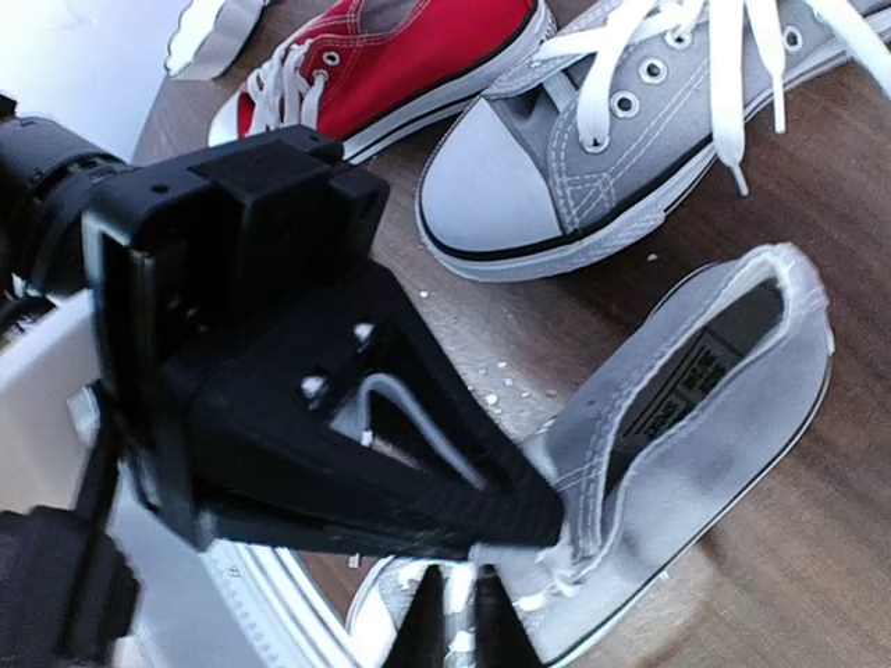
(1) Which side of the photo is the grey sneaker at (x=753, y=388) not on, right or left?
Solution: Left.
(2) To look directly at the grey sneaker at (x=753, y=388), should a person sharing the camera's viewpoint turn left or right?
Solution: Right.
